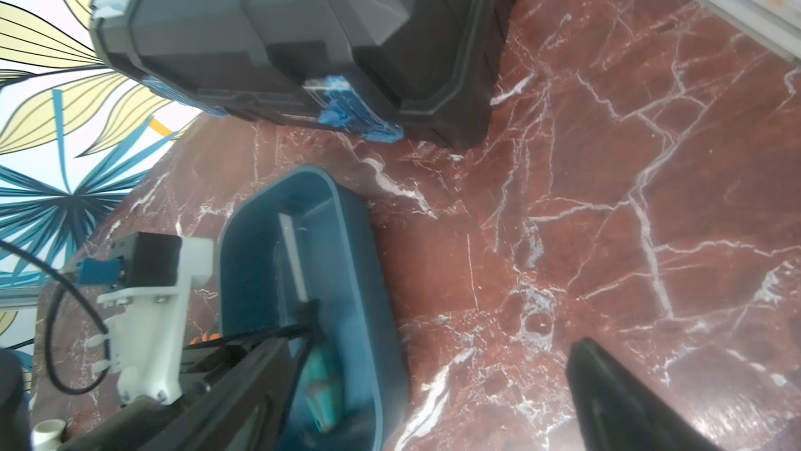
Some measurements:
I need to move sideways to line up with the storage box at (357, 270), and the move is 0.059 m left.
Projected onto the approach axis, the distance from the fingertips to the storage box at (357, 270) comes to 0.131 m.
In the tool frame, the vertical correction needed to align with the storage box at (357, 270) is 0.086 m down.
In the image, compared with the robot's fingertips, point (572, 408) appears lower.
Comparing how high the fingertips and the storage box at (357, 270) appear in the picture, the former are lower.
